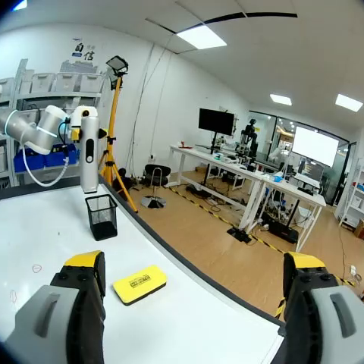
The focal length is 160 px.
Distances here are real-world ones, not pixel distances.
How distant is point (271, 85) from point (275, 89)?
185 millimetres

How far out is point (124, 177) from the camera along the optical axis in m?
2.076

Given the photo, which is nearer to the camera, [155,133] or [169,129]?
[155,133]

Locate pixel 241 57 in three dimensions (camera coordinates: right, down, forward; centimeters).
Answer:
(107.2, -240.4, 220.5)

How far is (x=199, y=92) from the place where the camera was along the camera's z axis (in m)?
3.339

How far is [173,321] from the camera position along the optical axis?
0.686ft

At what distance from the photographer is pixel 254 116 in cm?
513.7

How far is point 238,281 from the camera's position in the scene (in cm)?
111.5

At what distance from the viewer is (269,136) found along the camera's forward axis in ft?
16.281

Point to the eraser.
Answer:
(138,282)

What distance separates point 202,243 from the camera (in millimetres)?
1575

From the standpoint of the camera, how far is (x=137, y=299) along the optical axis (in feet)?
0.769

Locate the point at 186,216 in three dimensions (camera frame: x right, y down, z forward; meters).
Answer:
(0.062, 0.451, 2.061)

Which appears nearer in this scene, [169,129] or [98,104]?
[98,104]

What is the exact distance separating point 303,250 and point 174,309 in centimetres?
217.2

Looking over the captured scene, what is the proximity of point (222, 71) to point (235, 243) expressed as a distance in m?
3.709

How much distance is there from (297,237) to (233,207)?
1.165 metres

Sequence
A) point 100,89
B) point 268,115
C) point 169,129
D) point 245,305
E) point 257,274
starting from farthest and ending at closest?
1. point 268,115
2. point 169,129
3. point 100,89
4. point 257,274
5. point 245,305
